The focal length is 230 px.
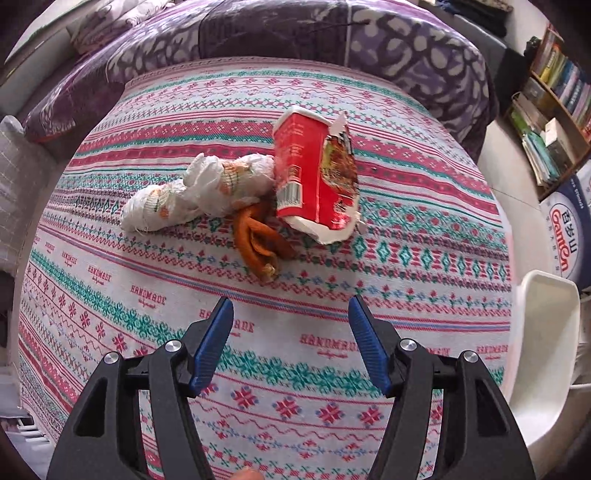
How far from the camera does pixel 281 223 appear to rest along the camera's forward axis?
0.162 meters

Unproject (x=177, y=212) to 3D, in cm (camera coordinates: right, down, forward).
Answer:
(-8.2, -2.3, 14.8)

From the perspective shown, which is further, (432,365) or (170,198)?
(170,198)

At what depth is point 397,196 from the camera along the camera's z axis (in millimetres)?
163

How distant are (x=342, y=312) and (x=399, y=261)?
0.055m

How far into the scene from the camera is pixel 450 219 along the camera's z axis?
5.97 inches

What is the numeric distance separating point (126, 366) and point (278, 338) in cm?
9.3

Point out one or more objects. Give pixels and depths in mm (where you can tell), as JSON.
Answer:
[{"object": "crumpled white wrapper", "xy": [199, 192], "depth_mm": 136}, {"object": "torn red carton", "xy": [314, 173], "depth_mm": 133}, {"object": "purple blanket", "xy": [295, 33]}, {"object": "patterned cloth", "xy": [258, 369], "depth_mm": 128}, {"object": "orange-brown peel", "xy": [260, 240], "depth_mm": 139}]

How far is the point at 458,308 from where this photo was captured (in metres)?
0.131

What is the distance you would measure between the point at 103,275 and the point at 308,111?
0.727 feet

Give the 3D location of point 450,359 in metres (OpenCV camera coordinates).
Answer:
(0.065, 0.047, 0.067)

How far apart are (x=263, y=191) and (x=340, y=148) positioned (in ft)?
0.187

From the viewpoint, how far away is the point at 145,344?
0.134 m

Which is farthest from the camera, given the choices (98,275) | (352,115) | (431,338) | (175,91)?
(175,91)

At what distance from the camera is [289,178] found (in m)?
0.128

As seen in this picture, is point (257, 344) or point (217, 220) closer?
point (257, 344)

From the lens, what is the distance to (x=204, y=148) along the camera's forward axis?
18.7 centimetres

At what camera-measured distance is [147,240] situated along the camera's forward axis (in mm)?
164
